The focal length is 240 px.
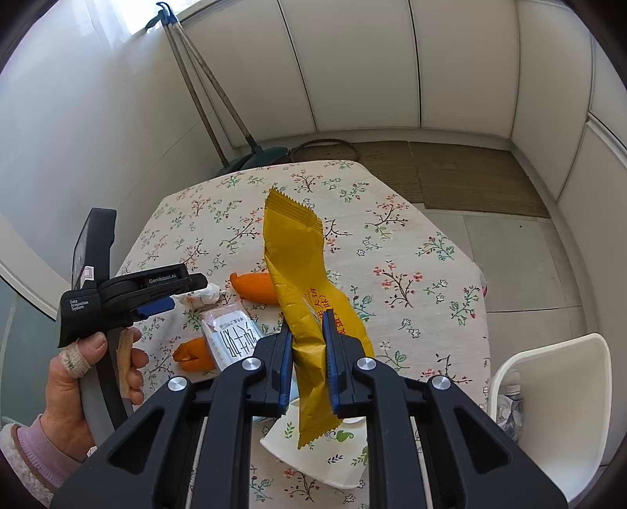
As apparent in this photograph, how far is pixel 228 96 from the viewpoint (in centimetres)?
75.1

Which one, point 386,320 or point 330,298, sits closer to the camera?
point 330,298

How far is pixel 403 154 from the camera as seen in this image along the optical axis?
79.0 cm

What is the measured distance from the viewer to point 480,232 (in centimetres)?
53.4

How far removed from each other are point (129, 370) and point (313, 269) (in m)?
0.182

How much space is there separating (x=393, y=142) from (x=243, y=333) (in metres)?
0.921

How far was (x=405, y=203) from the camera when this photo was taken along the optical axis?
1.038 feet

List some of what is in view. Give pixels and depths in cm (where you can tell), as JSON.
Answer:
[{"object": "yellow snack wrapper", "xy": [301, 274], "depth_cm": 12.7}, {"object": "mat", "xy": [450, 172], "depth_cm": 68.5}, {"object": "flattened paper cup", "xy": [325, 454], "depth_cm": 13.7}, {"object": "white bin", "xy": [556, 396]}]

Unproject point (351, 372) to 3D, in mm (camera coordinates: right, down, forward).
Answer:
(15, 38, 75)

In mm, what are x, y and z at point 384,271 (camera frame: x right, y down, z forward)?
(82, 13, 255)

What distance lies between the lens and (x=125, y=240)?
0.529 metres

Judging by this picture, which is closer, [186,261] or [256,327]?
[256,327]

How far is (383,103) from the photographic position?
27.31 inches

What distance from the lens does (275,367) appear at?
7.8 centimetres

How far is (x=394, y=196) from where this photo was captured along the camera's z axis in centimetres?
32.4

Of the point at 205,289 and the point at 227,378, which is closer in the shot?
the point at 227,378

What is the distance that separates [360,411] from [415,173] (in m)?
0.809

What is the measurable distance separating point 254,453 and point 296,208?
223mm
